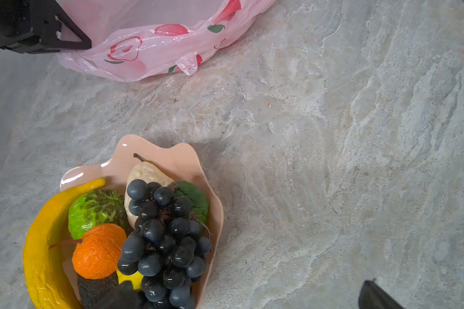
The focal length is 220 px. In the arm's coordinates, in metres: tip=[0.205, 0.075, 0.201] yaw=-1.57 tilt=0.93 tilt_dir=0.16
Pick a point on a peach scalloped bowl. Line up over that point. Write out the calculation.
Peach scalloped bowl: pixel (175, 160)
Spot straight below the gripper: (275, 285)
Offset right in the picture ≈ -0.119 m
Offset up in the picture ≈ 0.140 m
Picture right, in the arm's axes = (cos(yaw), sin(yaw)) = (cos(-1.57), sin(-1.57)) = (0.001, -1.000)
Picture up, in the arm's axes = (-sin(yaw), cos(yaw)) = (1.000, 0.001)
Move = offset right × picture right + offset up × picture up = -0.119 × (0.001, -1.000) + 0.140 × (1.000, 0.001) = (0.140, 0.119) m
Goal = tip + move = (0.205, 0.075) + (0.140, 0.119) = (0.345, 0.194) m
Distance to move = √(0.140² + 0.119²) = 0.184 m
Lined up before the move (within 0.02 m)? 0.184 ≥ 0.02, so no
